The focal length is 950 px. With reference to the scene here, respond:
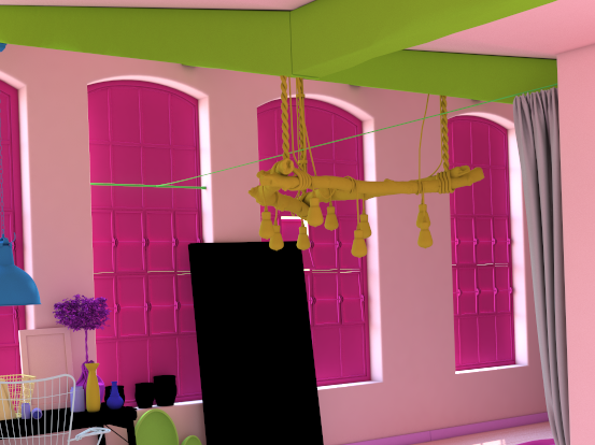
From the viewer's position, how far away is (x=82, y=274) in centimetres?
818

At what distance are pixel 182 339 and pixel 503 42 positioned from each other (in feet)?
16.7

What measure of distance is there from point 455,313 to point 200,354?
3712mm

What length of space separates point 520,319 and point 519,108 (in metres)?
6.70

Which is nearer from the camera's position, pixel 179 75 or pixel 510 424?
pixel 179 75

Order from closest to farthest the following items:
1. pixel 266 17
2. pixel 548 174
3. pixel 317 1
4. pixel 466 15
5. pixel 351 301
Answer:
1. pixel 466 15
2. pixel 317 1
3. pixel 266 17
4. pixel 548 174
5. pixel 351 301

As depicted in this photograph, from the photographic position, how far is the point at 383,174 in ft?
33.8

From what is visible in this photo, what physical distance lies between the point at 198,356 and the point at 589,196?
4.65 meters

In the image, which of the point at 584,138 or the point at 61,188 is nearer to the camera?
the point at 584,138

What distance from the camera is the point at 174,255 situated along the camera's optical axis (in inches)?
353

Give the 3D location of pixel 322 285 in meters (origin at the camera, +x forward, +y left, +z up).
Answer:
(9.99, -0.26, -0.66)

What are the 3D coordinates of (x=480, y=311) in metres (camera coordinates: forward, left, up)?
(11.36, -2.18, -1.06)

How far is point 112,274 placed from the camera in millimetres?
8576

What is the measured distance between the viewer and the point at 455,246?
11.2m

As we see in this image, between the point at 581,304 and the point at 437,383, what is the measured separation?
5.84 meters

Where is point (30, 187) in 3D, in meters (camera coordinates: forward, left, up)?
(7.98, 2.23, 0.29)

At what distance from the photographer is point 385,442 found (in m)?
10.0

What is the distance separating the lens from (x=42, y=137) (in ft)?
26.5

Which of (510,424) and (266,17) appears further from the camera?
(510,424)

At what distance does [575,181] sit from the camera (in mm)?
4947

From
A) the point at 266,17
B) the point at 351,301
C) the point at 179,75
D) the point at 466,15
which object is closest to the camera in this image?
the point at 466,15

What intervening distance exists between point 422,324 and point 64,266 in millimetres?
4209

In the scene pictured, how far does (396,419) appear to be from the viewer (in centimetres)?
1018
